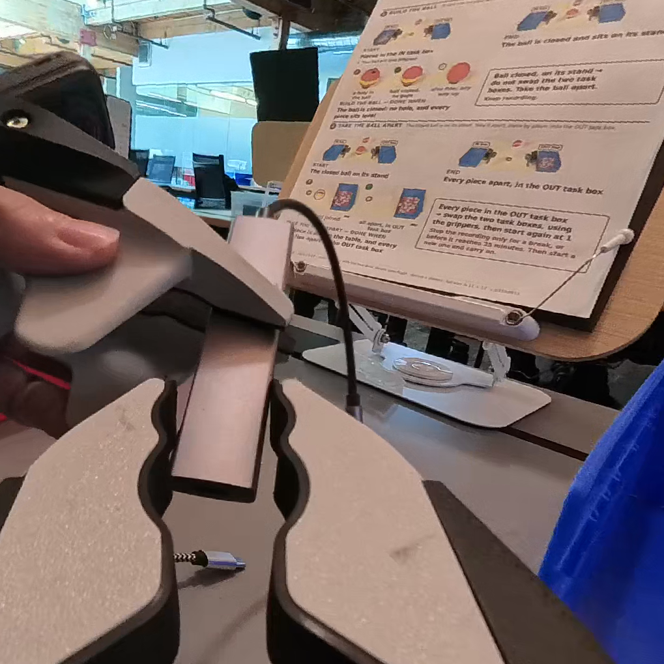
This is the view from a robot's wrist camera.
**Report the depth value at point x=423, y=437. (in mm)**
about 444 millimetres

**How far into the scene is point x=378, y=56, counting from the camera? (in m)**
about 0.585 metres

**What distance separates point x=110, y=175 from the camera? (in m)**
about 0.145 metres

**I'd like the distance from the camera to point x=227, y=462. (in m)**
about 0.117 metres

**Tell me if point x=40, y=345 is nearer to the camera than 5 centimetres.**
no

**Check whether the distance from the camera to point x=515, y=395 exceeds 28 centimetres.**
yes

